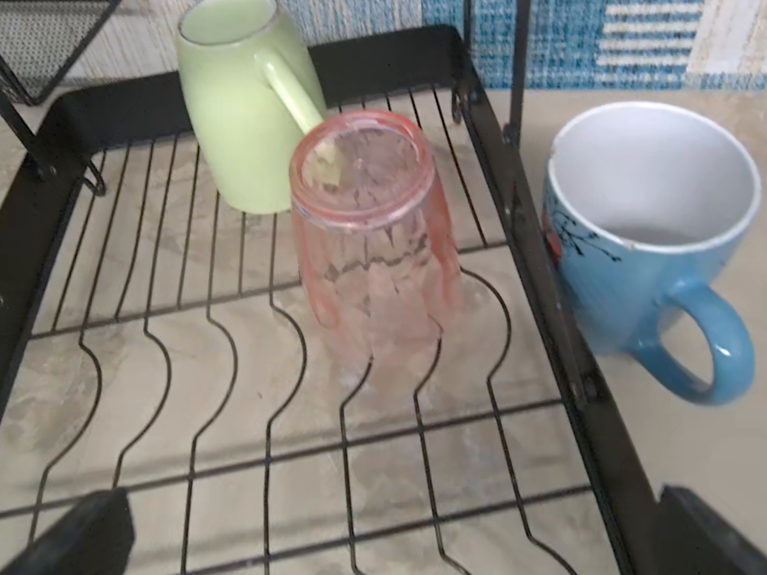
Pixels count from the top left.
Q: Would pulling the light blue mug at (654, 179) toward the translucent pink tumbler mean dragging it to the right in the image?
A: no
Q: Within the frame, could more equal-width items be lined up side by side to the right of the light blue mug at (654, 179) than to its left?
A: no
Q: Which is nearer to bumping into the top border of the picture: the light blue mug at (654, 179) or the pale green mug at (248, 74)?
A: the pale green mug
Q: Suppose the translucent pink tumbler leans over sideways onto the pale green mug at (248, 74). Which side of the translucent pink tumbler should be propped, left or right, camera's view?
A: left
